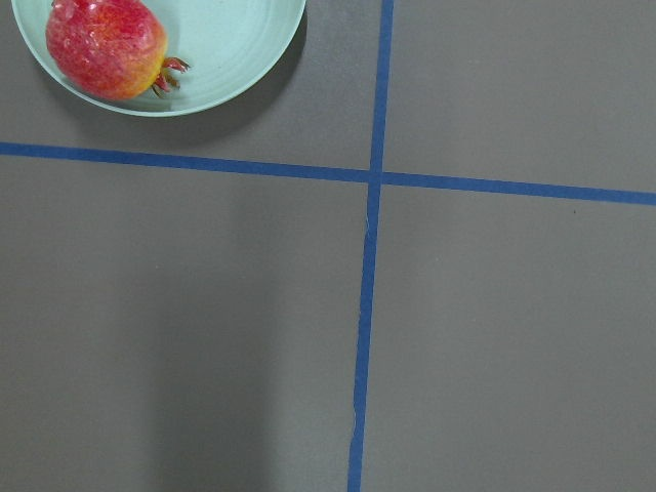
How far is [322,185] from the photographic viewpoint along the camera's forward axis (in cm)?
38.5

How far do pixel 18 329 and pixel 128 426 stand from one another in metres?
0.12

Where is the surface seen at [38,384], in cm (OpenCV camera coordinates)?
(-22.7, 11.0, 37.0)

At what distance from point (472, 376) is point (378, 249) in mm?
126

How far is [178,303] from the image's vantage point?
37.6 centimetres

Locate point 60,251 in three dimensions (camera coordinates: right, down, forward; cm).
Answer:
(-21.3, 0.6, 37.6)

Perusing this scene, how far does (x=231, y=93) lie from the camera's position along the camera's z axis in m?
0.36

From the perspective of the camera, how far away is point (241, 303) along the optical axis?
378 mm

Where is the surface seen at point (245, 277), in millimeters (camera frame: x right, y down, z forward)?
(-66, 26, 379)

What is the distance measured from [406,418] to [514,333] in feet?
0.36

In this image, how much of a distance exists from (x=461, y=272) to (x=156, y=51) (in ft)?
0.93

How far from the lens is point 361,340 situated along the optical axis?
379mm

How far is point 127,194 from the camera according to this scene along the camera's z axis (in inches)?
14.97

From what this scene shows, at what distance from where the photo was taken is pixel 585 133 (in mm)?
394

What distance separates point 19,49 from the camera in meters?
0.38

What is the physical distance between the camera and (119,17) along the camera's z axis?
0.31m

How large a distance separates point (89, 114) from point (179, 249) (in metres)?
0.13

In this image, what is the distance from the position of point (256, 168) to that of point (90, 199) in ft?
0.44
